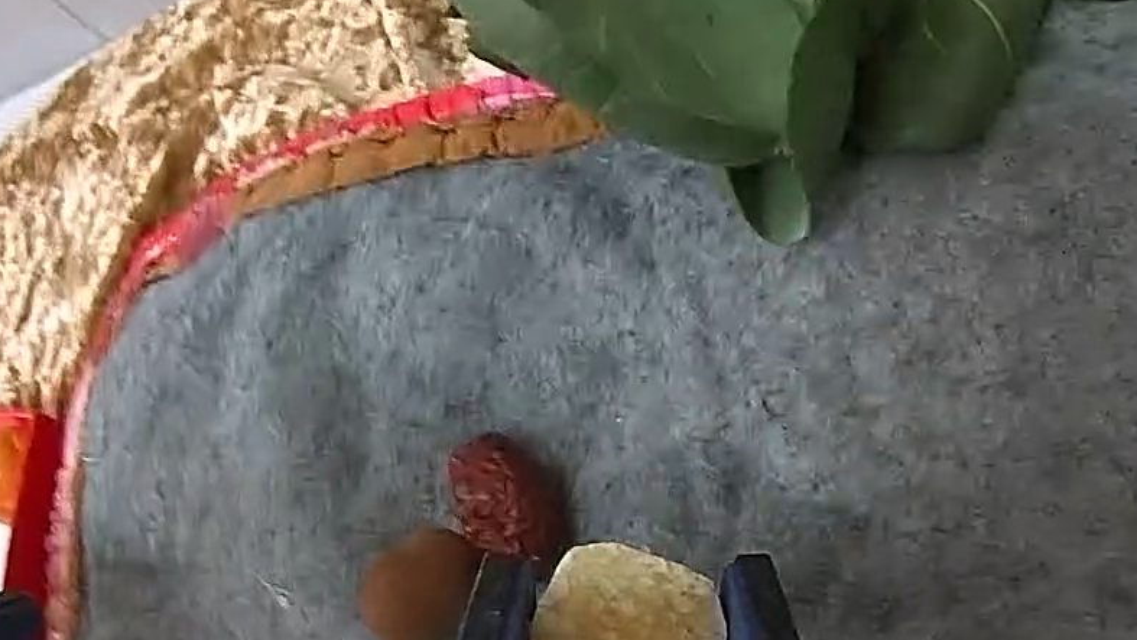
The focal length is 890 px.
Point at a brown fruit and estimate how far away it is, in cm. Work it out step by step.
Pixel: (504, 496)
Endpoints: (456, 511), (562, 490)
Span in the image = √((562 - 456)² + (511 - 490)²) = 108 px
Real span ≈ 2.1 cm
Distance = focal length · real span / span in the image = 890 · 2.1 / 108 = 17.3 cm
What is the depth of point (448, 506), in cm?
17.9
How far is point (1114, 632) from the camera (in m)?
0.118
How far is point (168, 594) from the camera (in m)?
0.209
